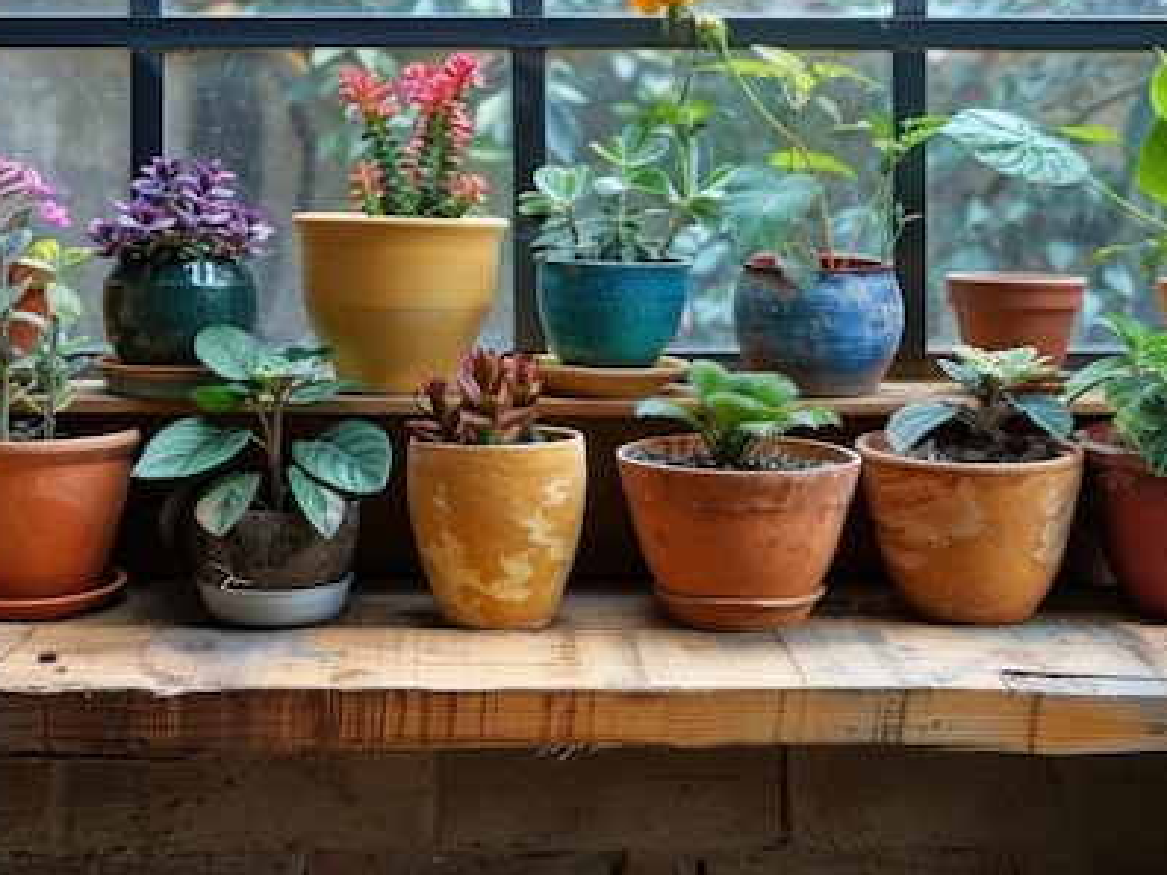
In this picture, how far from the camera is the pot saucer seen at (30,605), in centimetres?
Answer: Approximately 128.9 cm.
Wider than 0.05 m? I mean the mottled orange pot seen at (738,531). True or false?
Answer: True
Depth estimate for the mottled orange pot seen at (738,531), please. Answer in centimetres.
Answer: The depth is 125.5 cm.
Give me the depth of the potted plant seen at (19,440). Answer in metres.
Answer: It's roughly 1.302 m from the lens.
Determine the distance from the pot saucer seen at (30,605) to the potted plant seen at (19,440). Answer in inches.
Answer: About 4.0 in.
